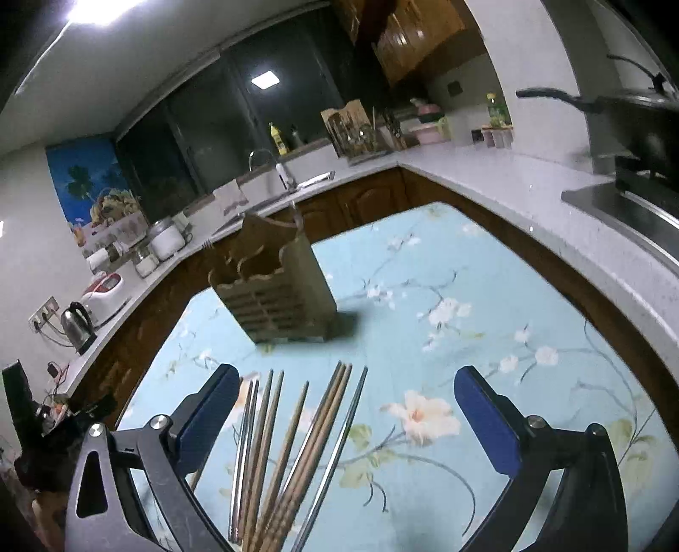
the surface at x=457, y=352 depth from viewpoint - 9.9 in
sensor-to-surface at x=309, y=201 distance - 50.9 in
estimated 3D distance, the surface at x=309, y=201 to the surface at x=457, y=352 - 47.4 in
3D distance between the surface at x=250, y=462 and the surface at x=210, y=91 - 94.8 in
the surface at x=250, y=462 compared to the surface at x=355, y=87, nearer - The surface at x=250, y=462
